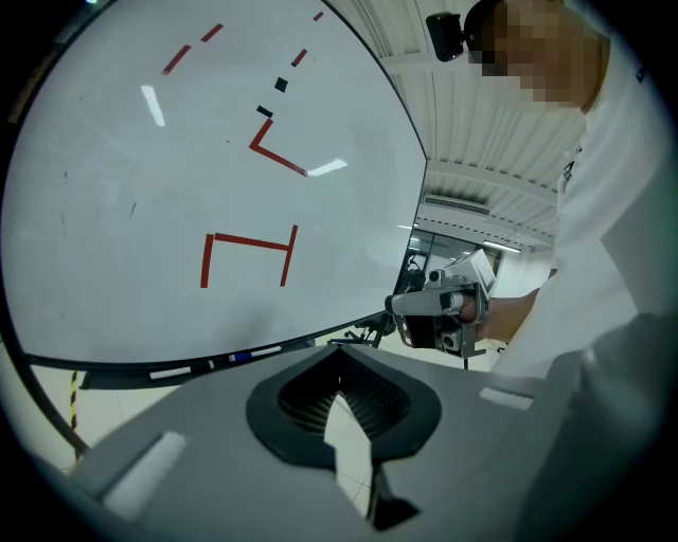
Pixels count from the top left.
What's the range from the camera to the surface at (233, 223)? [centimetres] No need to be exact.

approx. 21 cm

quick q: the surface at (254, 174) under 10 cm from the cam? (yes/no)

no

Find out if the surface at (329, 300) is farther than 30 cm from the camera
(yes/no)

yes

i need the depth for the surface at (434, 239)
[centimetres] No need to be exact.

approx. 488 cm

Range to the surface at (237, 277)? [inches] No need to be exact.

approx. 9 in

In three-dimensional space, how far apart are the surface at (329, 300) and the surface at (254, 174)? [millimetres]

approx. 342 mm

